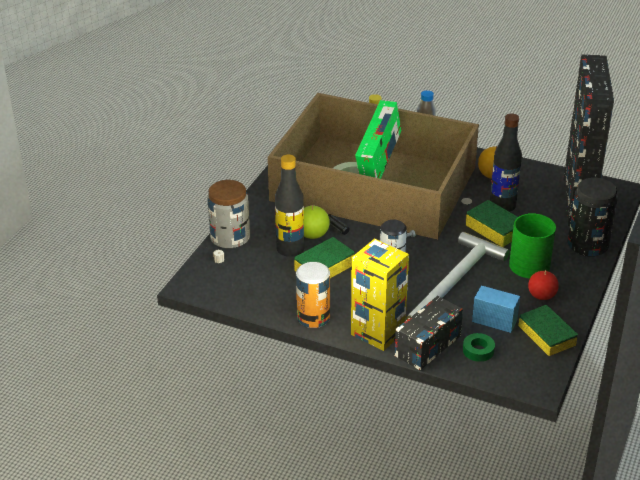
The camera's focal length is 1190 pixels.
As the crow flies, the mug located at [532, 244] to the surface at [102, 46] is 2.85 meters.
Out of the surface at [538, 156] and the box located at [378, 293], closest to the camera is the box located at [378, 293].
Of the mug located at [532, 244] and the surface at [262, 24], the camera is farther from the surface at [262, 24].
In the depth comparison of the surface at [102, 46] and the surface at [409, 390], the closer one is the surface at [409, 390].
